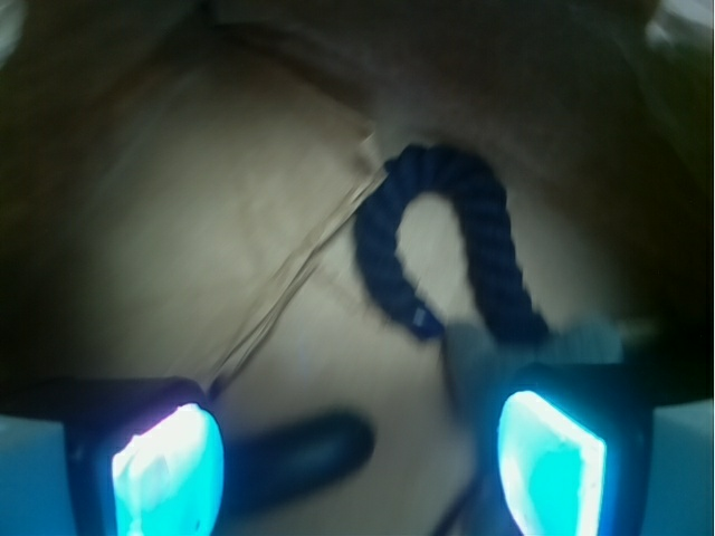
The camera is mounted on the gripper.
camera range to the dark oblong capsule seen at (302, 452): 12.2 cm.
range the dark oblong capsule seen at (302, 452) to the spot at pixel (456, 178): 11.3 cm.
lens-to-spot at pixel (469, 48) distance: 11.7 cm.
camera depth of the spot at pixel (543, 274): 14.0 cm.
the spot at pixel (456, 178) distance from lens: 13.9 cm.
